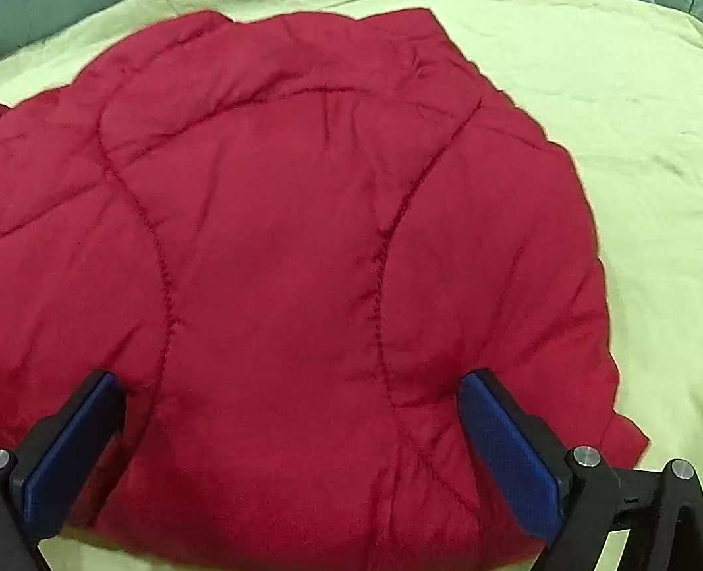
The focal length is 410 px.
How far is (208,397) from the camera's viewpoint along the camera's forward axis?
0.101 m

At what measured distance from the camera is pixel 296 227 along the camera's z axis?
11.8cm

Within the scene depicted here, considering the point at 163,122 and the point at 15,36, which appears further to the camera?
the point at 15,36

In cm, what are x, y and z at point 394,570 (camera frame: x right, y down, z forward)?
(1.6, 8.2, 9.6)

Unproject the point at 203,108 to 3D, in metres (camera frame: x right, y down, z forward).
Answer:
(-0.061, -0.074, 0.150)

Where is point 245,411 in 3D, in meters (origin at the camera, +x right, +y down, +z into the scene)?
(-0.027, 0.033, 0.101)

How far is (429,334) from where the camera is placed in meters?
0.111

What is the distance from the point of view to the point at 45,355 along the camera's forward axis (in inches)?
3.95

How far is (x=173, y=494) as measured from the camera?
95 mm

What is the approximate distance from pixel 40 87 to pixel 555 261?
0.610m

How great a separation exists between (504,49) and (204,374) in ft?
1.306

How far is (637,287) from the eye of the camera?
0.185 metres

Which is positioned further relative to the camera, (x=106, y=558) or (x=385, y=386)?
(x=106, y=558)

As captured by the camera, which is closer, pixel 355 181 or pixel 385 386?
pixel 385 386

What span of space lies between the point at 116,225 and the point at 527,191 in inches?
5.58

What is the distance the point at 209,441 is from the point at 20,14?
29.19 inches

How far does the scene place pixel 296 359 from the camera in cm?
10.5

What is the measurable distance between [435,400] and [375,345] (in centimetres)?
2.3

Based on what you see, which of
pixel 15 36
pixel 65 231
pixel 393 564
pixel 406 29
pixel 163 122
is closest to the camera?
pixel 393 564

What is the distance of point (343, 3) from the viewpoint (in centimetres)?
42.1

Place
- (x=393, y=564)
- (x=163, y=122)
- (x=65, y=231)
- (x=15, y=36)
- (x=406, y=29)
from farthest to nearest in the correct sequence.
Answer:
(x=15, y=36) → (x=406, y=29) → (x=163, y=122) → (x=65, y=231) → (x=393, y=564)

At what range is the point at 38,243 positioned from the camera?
0.116 meters

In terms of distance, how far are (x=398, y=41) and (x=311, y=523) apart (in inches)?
9.50
